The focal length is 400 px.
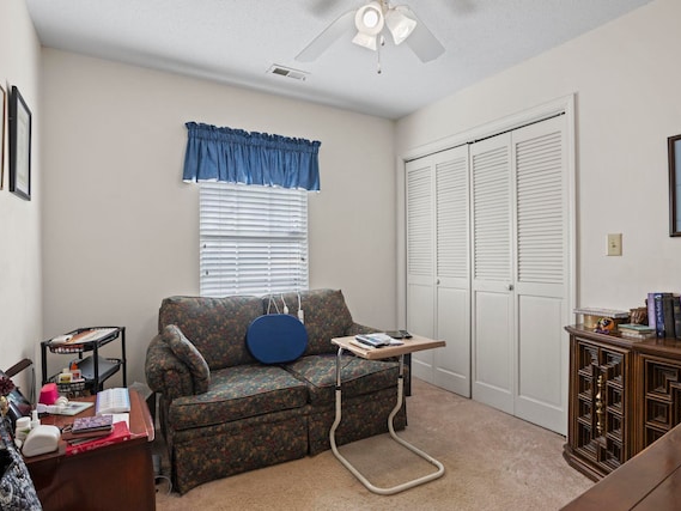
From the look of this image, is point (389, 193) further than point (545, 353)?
Yes

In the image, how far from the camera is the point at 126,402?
69.2 inches

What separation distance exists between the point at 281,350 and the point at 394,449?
3.36ft

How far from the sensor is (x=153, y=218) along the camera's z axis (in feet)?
9.77

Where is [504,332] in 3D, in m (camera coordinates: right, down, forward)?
(1.30, 0.61, 3.17)

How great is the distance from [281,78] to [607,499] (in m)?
3.23

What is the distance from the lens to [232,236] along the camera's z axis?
3281 mm

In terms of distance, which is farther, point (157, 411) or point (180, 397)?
point (157, 411)

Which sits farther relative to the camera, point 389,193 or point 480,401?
point 389,193

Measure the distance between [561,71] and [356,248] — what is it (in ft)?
7.09

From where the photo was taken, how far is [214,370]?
2.75 metres

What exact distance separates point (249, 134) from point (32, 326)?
80.7 inches

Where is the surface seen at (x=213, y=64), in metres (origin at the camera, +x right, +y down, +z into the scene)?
(-0.94, -1.42, 2.91)

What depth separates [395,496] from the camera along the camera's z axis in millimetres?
2046

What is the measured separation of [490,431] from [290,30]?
2996 mm

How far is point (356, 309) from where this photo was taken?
13.0 ft

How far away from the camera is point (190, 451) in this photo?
2.10 metres

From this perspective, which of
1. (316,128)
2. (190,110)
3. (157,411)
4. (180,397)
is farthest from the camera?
(316,128)

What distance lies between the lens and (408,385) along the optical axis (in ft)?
11.3

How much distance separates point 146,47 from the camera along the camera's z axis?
2.65 meters

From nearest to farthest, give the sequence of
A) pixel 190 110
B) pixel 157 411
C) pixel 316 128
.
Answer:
1. pixel 157 411
2. pixel 190 110
3. pixel 316 128

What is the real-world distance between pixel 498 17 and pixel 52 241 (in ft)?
10.4

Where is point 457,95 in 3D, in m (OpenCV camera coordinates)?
(1.02, -1.40, 3.49)
